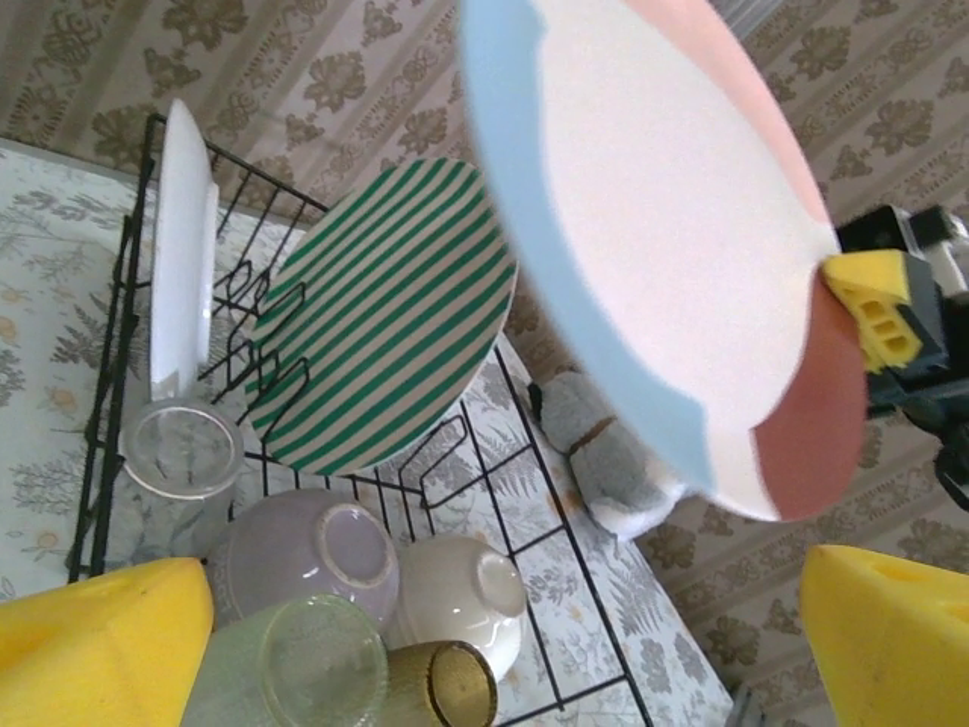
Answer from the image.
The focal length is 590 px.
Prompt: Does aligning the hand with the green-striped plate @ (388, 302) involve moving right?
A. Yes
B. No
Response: B.

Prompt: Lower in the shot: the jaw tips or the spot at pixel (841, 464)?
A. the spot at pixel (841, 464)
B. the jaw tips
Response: B.

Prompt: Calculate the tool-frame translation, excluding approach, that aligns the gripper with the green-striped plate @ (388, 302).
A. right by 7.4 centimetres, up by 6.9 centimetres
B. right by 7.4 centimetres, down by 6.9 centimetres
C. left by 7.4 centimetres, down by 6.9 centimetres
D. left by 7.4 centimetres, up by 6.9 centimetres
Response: C.

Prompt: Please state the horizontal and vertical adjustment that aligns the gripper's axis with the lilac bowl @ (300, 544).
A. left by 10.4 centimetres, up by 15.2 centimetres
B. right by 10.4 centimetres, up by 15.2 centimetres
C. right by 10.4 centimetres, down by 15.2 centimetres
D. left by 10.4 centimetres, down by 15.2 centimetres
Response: D.

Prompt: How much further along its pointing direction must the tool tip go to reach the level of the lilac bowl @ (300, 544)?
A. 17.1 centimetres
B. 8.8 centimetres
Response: A.

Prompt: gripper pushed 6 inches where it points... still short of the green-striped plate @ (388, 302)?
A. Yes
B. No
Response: A.

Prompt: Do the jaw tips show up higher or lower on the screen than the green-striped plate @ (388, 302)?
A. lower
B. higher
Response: A.

